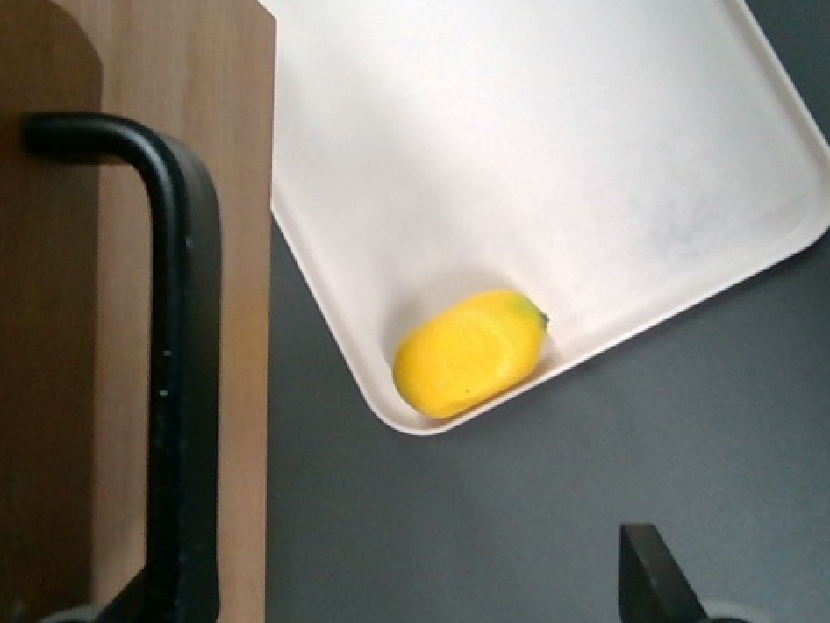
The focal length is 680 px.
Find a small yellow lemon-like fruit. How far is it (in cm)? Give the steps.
Pixel: (479, 346)
Opposite edges: (399, 390), (543, 314)
Span in the image = sqrt((543 - 399)^2 + (390 - 314)^2) = 163 px
Physical span: about 8.2 cm
Distance = focal length * physical span / span in the image = 680 * 8.2 / 163 = 34.2 cm
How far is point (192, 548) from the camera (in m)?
0.111
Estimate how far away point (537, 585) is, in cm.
36.9
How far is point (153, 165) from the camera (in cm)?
11.6
